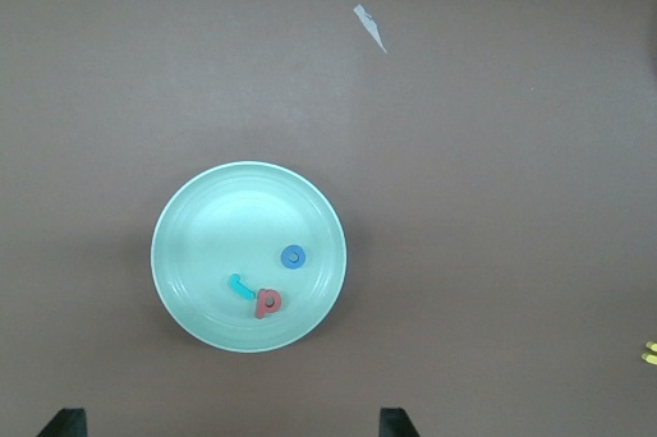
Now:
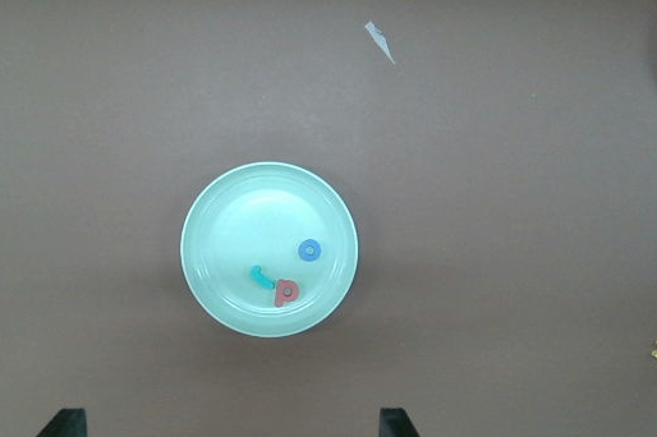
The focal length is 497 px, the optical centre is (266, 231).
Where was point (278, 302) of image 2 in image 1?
[259, 313]
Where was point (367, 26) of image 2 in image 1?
[356, 10]
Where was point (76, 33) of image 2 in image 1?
[24, 12]
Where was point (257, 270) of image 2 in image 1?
[236, 279]
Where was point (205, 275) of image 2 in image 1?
[178, 285]
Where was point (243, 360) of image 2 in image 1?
[221, 376]
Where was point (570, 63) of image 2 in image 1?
[569, 54]
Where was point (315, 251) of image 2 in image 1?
[299, 257]
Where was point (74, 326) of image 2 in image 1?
[32, 343]
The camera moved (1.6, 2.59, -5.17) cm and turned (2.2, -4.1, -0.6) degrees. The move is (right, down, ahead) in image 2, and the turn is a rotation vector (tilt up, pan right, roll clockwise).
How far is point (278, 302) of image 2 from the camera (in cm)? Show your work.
In image 1: (259, 313)
Lens distortion: small
With the camera's turn undone = (259, 313) rotated by (-2.2, 4.1, 0.6) degrees = (294, 333)
Shift in y = 333 − 302 = 31 px
Pixels from centre = 333 − 231 = 102 px
Depth = (focal length × move down − pixels from centre × move ahead) / shift = (497 × 2.59 − 102 × (-5.17)) / 31 = (1287.23 − (-527.34)) / 31 = 1814.57 / 31 = 58.5 cm
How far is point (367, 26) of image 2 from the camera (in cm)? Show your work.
In image 1: (356, 10)
Lens distortion: small
With the camera's turn undone = (356, 10) rotated by (-2.2, 4.1, 0.6) degrees = (394, 30)
Shift in x = 394 − 367 = 27 px
Pixels from centre = 394 − 266 = 128 px
Depth = (focal length × move right − pixels from centre × move ahead) / shift = (497 × 1.6 − 128 × (-5.17)) / 27 = (795.2 − (-661.76)) / 27 = 1456.96 / 27 = 54.0 cm
